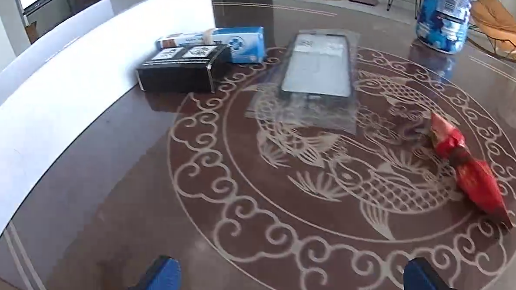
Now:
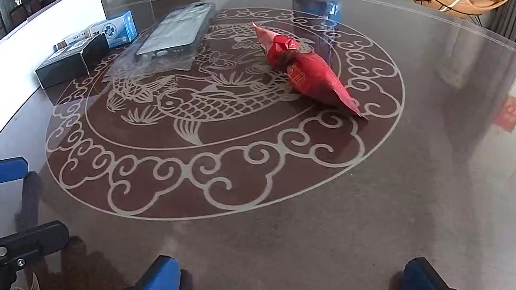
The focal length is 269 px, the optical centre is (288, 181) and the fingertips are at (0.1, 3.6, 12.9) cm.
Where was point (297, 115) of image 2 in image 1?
[464, 219]
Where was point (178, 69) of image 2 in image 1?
[343, 129]
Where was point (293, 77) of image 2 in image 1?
[464, 180]
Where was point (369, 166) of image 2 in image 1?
[508, 274]
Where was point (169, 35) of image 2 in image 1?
[318, 75]
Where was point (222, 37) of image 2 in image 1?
[372, 91]
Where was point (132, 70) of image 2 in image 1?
[279, 109]
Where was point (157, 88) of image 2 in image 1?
[324, 149]
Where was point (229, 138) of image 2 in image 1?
[418, 237]
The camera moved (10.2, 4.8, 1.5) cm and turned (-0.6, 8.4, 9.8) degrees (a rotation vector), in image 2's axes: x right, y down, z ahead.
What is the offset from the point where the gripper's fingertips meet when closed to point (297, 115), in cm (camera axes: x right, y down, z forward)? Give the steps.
Same point in image 1: (464, 219)
Lens distortion: too large to triangulate
Depth ≈ 16.9 cm
Right of the camera ≈ 0.6 cm
Down from the camera ≈ -4.3 cm
Offset = (right, down, depth) - fingertips = (0.6, -4.3, 16.9) - (0.1, 3.6, 12.9) = (0.5, -7.9, 4.0) cm
Is that point where the fingertips would close? no
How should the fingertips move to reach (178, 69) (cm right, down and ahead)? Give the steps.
Same point in image 1: (343, 129)
Lens distortion: too large to triangulate
Depth ≈ 21.0 cm
Right of the camera ≈ -9.8 cm
Down from the camera ≈ -10.0 cm
Offset = (right, down, depth) - fingertips = (-9.8, -10.0, 21.0) - (0.1, 3.6, 12.9) = (-9.9, -13.6, 8.1) cm
Is that point where the fingertips would close? no
